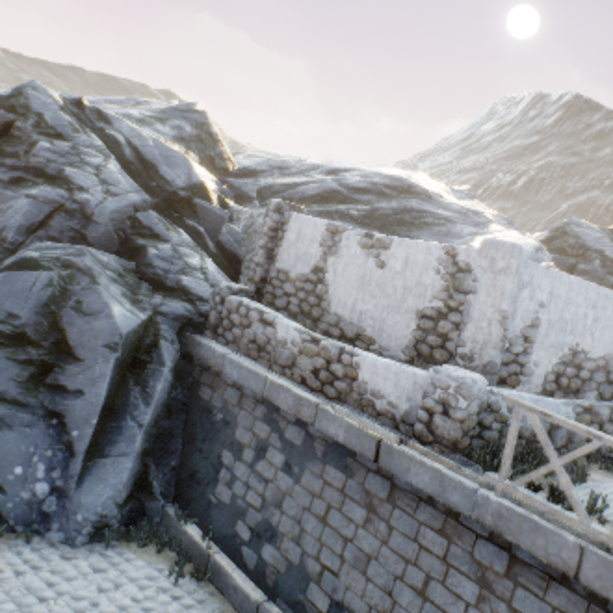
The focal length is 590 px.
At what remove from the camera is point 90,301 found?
12315 millimetres

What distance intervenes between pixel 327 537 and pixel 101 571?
375cm

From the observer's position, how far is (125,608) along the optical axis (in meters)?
9.81

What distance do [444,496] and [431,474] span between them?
325 millimetres

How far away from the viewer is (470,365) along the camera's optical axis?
9.22 m

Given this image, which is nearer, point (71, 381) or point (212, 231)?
point (71, 381)

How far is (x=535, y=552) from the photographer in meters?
6.81

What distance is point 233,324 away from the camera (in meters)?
12.7

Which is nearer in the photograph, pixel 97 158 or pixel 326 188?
pixel 97 158

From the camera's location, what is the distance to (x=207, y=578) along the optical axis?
10712 mm

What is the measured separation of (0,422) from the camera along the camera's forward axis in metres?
11.5

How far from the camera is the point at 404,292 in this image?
34.3ft

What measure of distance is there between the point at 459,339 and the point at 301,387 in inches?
116

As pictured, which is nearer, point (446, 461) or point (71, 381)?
point (446, 461)

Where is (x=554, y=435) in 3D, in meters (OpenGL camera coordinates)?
(4.06, -2.08, -9.44)

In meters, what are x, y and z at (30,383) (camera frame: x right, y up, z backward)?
(-4.82, -1.28, -12.01)

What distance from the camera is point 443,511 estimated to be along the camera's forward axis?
8.05 meters

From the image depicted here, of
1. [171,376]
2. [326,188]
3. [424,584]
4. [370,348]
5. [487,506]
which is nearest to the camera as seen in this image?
[487,506]

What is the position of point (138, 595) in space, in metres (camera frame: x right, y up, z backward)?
(-2.38, -4.24, -10.16)

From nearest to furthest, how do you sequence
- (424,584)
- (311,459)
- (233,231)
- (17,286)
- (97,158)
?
(424,584) < (311,459) < (17,286) < (97,158) < (233,231)

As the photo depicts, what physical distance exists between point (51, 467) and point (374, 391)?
19.6ft

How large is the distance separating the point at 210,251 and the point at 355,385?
6.92 metres

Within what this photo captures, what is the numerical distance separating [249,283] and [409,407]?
20.0ft
